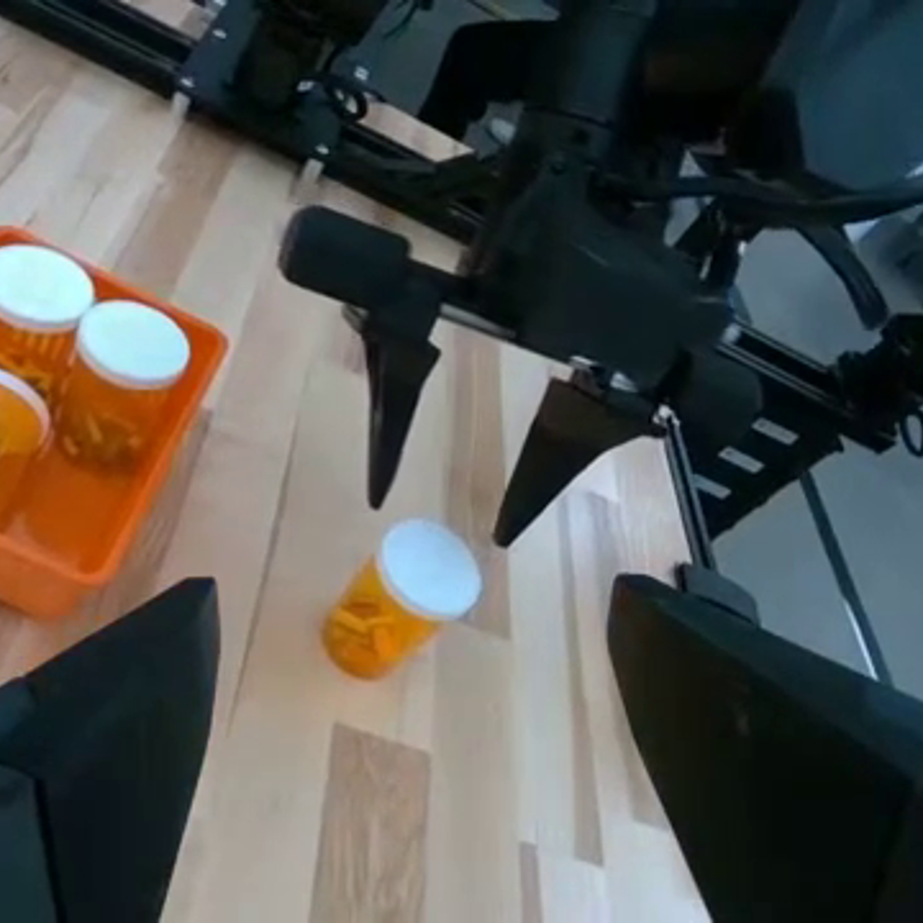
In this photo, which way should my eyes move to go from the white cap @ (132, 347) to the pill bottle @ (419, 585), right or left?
right
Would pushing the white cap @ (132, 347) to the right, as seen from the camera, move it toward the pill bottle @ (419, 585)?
yes
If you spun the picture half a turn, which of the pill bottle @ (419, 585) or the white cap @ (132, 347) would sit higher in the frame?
the pill bottle
